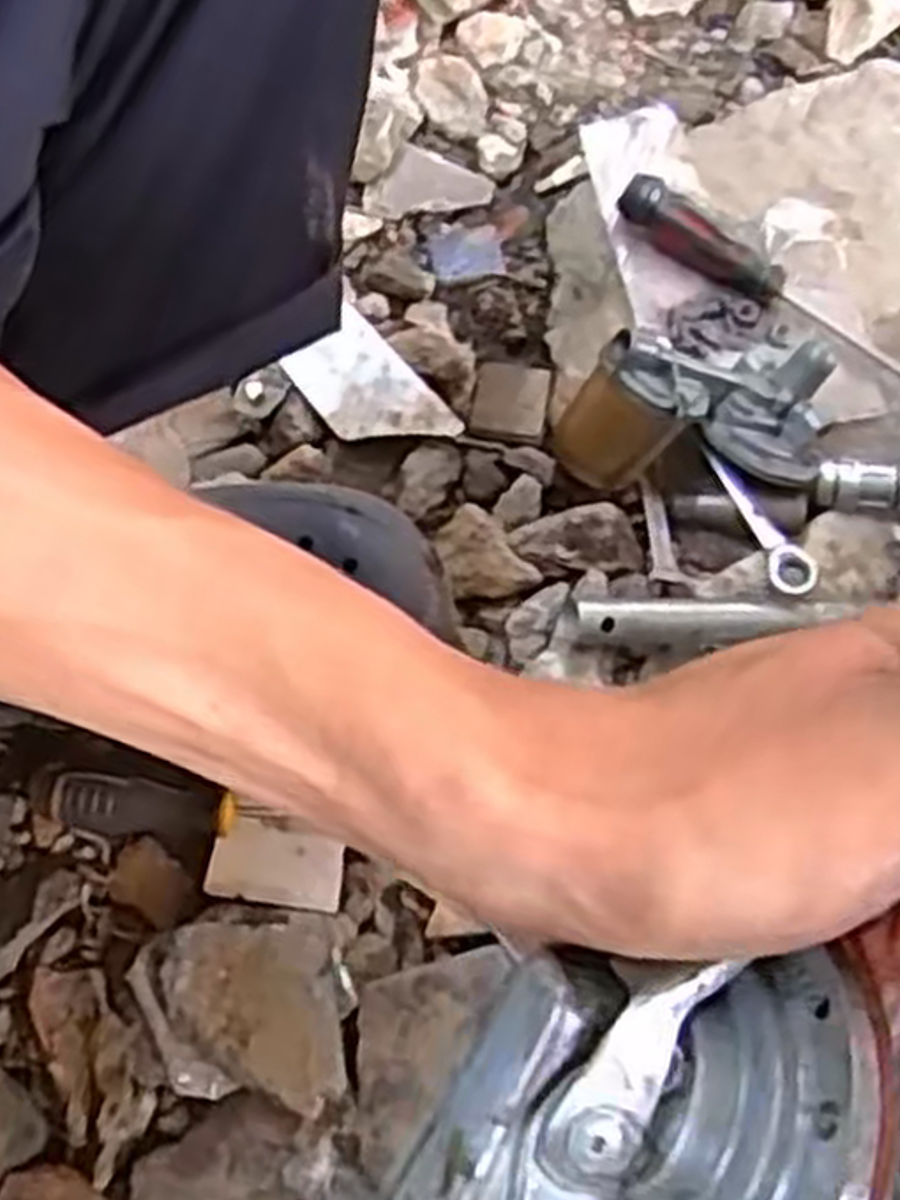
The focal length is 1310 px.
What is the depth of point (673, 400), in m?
0.618
